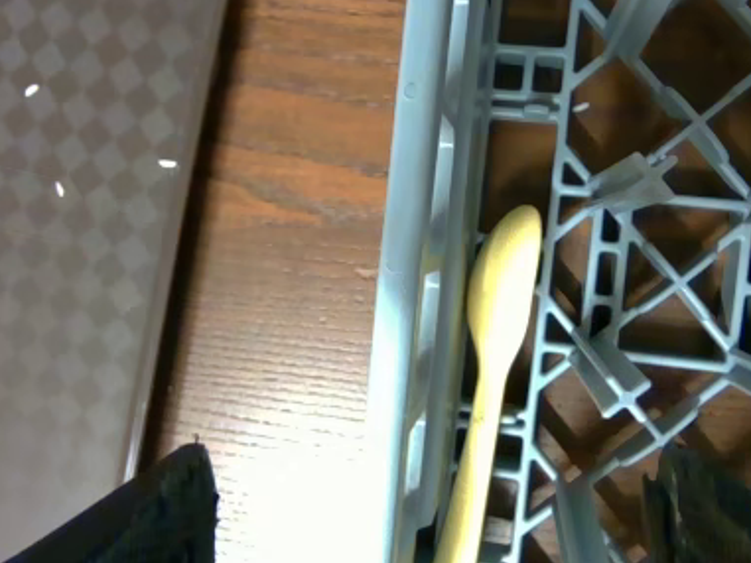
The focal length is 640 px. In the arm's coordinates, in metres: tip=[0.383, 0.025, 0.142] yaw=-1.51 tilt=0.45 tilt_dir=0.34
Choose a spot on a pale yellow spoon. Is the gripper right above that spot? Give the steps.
Pale yellow spoon: pixel (505, 266)
Where the gripper would land: (472, 368)
Offset right in the image ≈ 0.010 m
Offset up in the image ≈ 0.034 m
Image right, in the arm's axes = (cos(yaw), sin(yaw)) = (cos(-1.51), sin(-1.51)) = (0.061, -0.998)
Image up, in the arm's axes = (-sin(yaw), cos(yaw)) = (0.998, 0.061)
Move = offset right · image right + offset up · image up = 0.010 · (0.061, -0.998) + 0.034 · (0.998, 0.061) = (0.035, -0.008) m
Target = tip + move = (0.383, 0.025) + (0.035, -0.008) = (0.418, 0.017) m
Distance to move = √(0.035² + (-0.008)²) = 0.036 m
Lined up (within 0.02 m)? 0.036 ≥ 0.02, so no
